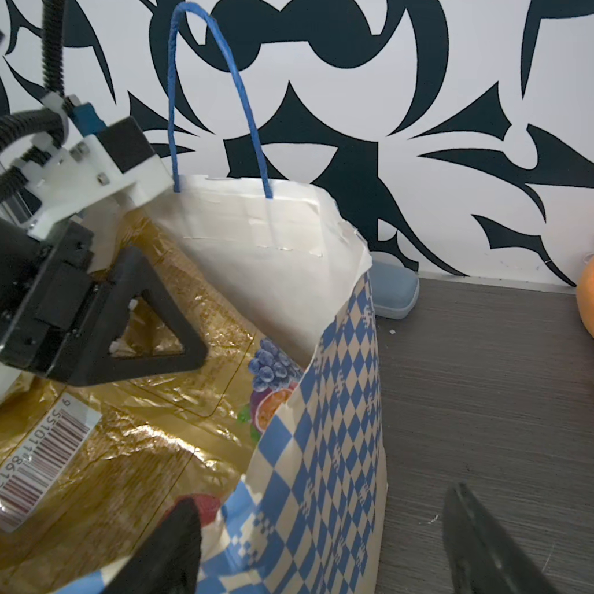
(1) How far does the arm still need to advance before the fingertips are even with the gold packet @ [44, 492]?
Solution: 10.0 cm.
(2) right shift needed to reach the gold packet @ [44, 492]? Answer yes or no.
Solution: No.
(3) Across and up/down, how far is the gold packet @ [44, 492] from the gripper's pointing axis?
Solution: 18.0 cm to the left and 13.4 cm down.
